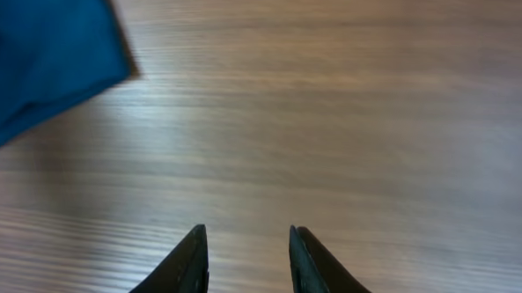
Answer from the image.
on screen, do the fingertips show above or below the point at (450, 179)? below
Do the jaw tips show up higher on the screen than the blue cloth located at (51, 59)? no
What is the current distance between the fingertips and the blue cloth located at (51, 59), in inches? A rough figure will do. 11 in
